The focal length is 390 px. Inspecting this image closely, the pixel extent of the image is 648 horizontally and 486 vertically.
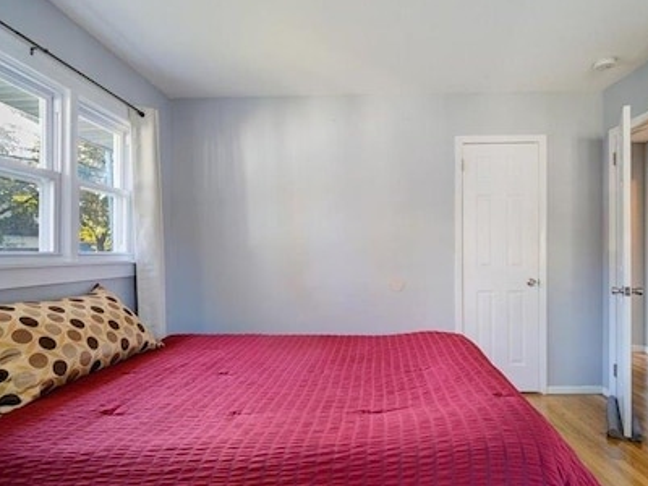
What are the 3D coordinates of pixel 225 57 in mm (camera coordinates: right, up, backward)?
(-609, 1193, -2603)

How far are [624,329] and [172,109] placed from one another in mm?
3665

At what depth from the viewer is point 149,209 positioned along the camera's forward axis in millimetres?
2754

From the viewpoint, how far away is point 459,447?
95 centimetres

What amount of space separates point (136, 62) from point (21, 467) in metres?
2.48

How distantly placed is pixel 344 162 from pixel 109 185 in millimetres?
1647

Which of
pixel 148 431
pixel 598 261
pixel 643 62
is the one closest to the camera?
pixel 148 431

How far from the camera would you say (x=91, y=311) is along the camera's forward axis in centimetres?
191

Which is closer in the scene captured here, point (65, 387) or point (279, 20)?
point (65, 387)

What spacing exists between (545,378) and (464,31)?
2.58 m

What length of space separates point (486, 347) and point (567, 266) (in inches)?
36.1

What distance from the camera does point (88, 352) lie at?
172 cm

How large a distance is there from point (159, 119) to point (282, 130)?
0.93 metres

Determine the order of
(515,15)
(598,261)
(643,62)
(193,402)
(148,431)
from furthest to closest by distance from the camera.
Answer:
1. (598,261)
2. (643,62)
3. (515,15)
4. (193,402)
5. (148,431)

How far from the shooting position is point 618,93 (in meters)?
2.73

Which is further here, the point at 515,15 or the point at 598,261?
the point at 598,261

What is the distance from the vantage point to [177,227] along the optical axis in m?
3.36

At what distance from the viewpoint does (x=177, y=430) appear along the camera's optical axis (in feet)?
3.86

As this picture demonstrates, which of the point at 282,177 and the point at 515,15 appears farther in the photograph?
the point at 282,177

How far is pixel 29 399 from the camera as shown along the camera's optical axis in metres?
1.41

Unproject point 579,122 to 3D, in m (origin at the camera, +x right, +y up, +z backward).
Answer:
(2.05, 0.97, -2.94)

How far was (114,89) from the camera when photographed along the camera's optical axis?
2626 millimetres

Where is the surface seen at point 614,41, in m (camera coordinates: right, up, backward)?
(1.76, 1.21, -2.19)
